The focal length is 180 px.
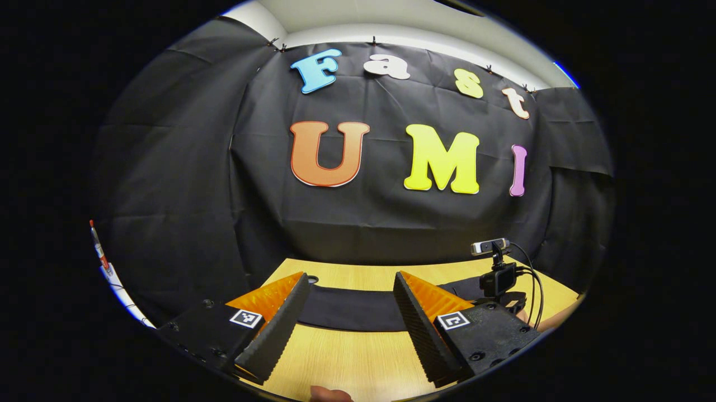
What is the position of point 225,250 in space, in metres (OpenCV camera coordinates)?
(-0.545, 0.216, 0.577)

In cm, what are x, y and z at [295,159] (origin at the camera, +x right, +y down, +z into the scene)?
(-23.2, -19.5, 63.5)

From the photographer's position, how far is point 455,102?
59.9 cm

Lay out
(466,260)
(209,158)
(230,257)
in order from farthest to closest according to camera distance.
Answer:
(466,260) → (230,257) → (209,158)

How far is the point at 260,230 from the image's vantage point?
67.1cm

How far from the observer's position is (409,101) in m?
0.60

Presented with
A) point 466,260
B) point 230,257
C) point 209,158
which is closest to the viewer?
point 209,158

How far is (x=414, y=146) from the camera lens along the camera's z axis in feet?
2.02

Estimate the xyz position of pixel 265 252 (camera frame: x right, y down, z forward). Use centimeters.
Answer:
(-39.7, 23.9, 68.8)

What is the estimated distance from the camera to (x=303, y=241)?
665mm

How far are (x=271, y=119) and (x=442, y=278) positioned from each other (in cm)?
97.3

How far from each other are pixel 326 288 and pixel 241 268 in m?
0.47

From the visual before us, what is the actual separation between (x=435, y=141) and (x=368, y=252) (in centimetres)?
55.7

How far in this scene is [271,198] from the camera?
64.4 centimetres

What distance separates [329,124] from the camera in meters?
0.62

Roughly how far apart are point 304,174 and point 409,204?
0.41 m

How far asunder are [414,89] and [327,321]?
963 mm

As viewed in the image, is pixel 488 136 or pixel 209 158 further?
pixel 488 136

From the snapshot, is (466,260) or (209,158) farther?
(466,260)

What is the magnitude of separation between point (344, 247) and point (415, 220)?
293mm

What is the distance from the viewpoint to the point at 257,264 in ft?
2.27

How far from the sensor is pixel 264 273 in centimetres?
70.3
